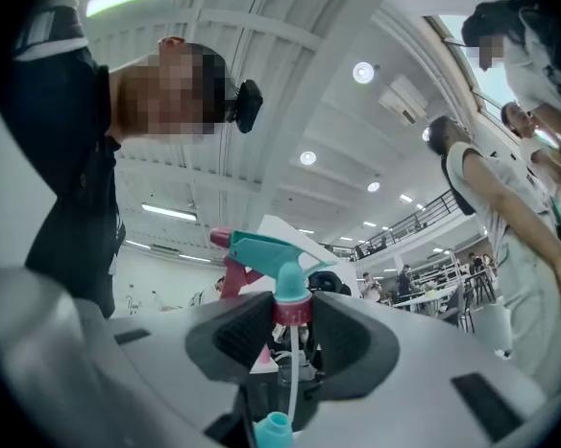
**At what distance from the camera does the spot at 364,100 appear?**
approx. 274.7 centimeters

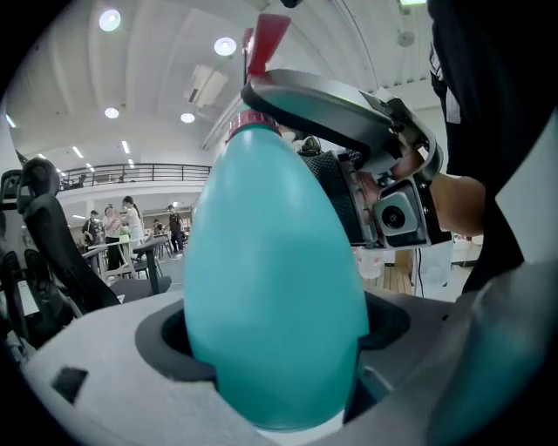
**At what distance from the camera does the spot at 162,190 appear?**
approx. 413.9 centimeters

